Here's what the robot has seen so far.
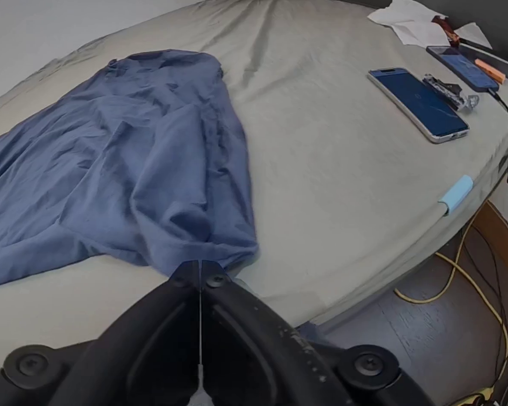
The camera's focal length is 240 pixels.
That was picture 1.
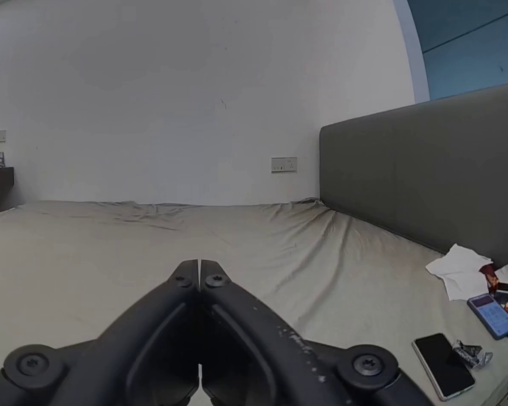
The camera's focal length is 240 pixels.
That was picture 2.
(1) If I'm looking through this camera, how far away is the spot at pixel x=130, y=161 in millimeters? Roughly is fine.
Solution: Approximately 1384 mm.
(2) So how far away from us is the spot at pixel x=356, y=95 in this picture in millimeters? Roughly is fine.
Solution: Approximately 1165 mm.
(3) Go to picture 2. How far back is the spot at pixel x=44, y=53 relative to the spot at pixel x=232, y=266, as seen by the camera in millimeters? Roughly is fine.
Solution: Approximately 359 mm.
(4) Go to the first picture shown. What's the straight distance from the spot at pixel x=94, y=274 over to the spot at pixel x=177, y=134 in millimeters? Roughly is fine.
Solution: Approximately 150 mm.
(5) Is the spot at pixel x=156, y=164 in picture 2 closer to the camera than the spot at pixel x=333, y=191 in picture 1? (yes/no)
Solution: No.
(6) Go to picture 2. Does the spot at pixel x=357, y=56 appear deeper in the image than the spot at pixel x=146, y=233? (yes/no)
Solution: Yes.
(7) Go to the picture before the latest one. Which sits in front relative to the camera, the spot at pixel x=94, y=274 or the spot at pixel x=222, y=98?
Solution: The spot at pixel x=94, y=274.
